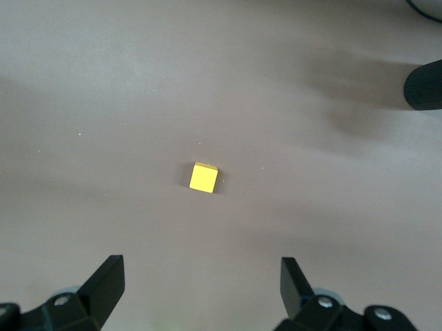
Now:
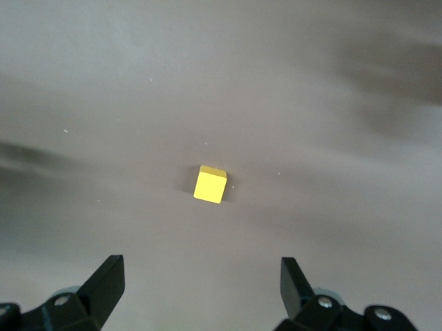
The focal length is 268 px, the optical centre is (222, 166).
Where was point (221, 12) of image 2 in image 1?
[211, 36]
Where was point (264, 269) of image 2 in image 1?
[252, 256]
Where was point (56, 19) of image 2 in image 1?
[77, 42]
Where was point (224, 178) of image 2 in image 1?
[216, 171]
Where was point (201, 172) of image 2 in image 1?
[195, 166]
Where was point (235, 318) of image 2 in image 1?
[227, 305]
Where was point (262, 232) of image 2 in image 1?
[250, 221]
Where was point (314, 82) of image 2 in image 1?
[288, 91]
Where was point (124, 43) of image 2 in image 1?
[132, 60]
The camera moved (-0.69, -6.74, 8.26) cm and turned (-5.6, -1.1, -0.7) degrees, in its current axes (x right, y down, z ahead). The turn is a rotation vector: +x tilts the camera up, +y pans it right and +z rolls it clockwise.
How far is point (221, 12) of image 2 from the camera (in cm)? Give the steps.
Match in image 1: (211, 36)
Lens distortion: small
Without the rotation = (211, 36) rotated by (5.6, 1.1, 0.7) degrees = (218, 2)
Disparity in y = 2 - 12 = -10 px
Pixels from centre = 2 - 166 = -164 px
Depth = (focal length * move down - pixels from centre * move ahead) / disparity = (268 * (-6.74) - (-164) * 8.26) / (-10) = (-1806.32 - (-1354.64)) / (-10) = -451.68 / (-10) = 45.2 cm
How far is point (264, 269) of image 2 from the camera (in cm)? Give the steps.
Match in image 1: (252, 256)
Lens distortion: small
Without the rotation = (252, 256) rotated by (5.6, 1.1, 0.7) degrees = (255, 228)
Disparity in y = 228 - 269 = -41 px
Pixels from centre = 228 - 166 = 62 px
Depth = (focal length * move down - pixels from centre * move ahead) / disparity = (268 * (-6.74) - 62 * 8.26) / (-41) = (-1806.32 - 512.12) / (-41) = -2318.44 / (-41) = 56.5 cm
